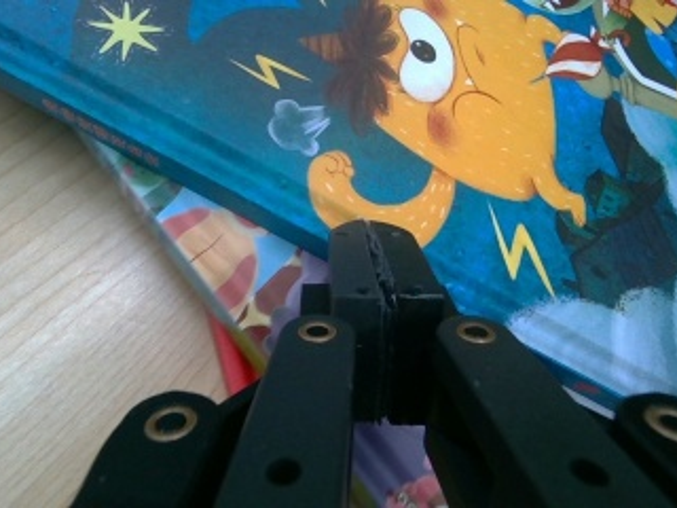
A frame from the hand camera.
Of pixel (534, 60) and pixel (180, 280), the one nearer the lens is pixel (180, 280).
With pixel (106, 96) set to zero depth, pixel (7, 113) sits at 3 centimetres.
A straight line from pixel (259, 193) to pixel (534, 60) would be 12 centimetres long.
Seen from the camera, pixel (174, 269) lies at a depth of 12 centimetres.
